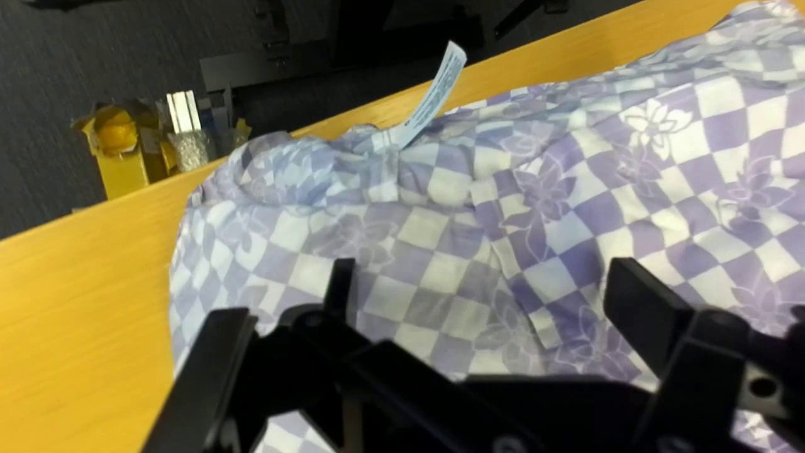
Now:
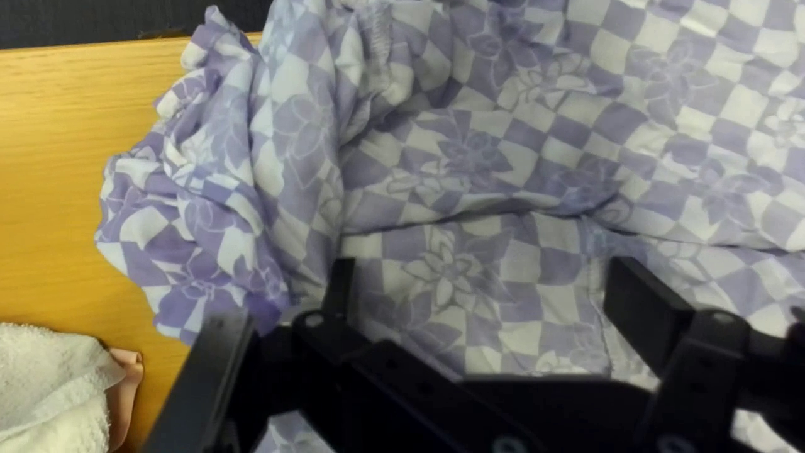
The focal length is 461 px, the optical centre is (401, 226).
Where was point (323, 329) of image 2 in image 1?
on the gripper
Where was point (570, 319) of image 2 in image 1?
hidden
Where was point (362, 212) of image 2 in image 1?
hidden
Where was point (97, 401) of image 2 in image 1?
out of view
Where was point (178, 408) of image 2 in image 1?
on the gripper
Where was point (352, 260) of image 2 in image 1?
on the gripper
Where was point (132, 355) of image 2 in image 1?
out of view
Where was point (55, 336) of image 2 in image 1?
out of view
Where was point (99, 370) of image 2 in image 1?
out of view
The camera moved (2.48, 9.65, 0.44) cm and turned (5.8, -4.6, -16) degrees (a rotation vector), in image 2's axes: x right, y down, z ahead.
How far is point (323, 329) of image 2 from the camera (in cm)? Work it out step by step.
Same point in image 1: it moves with the camera, so can't triangulate
Depth by eye ≈ 10.6 cm
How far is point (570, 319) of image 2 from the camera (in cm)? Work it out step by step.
Same point in image 1: hidden, so can't triangulate
Depth by eye ≈ 16.6 cm
